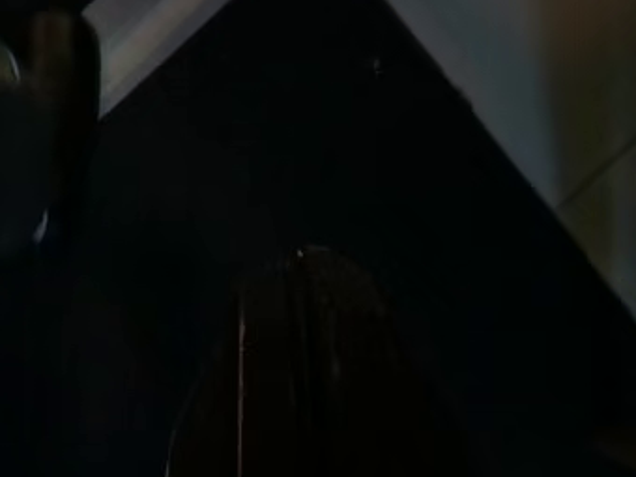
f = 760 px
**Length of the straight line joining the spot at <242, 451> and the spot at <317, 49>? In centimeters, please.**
Best guess: 53.6 centimeters.

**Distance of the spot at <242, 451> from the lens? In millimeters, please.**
Close to 73 millimeters.

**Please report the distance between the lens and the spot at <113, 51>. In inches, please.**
About 22.1 inches.

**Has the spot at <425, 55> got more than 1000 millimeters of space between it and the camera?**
nope

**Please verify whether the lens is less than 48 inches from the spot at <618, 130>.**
yep

